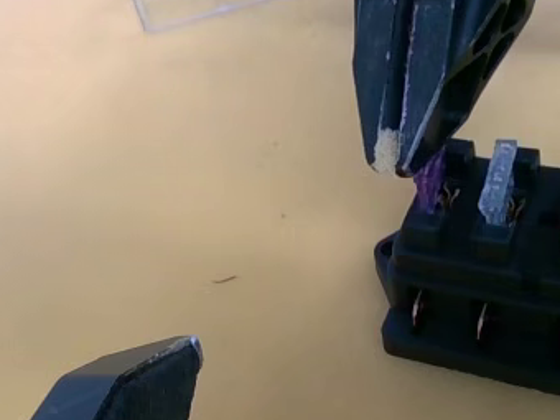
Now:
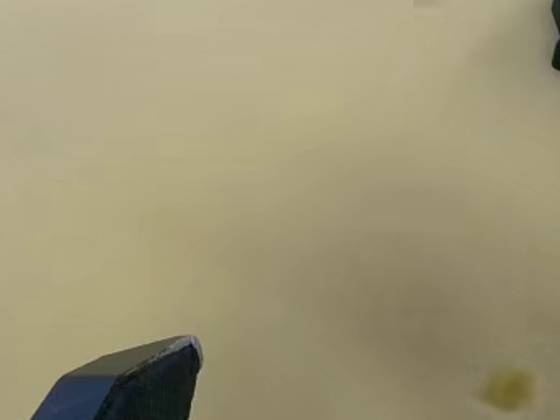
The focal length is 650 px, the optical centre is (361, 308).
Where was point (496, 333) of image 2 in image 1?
out of view
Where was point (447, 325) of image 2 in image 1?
out of view
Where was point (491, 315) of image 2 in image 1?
out of view
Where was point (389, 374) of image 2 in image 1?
out of view
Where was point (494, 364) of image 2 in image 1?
out of view
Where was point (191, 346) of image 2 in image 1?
on the gripper
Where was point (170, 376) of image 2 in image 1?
on the gripper
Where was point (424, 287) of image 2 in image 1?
out of view
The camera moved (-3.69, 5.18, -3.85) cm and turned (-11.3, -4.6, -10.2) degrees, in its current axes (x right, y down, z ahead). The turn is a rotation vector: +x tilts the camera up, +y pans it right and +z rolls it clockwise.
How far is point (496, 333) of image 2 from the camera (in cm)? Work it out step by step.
Same point in image 1: out of view, so can't triangulate
Depth ≈ 14.5 cm
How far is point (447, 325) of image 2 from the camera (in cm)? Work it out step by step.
Same point in image 1: out of view, so can't triangulate
Depth ≈ 14.7 cm
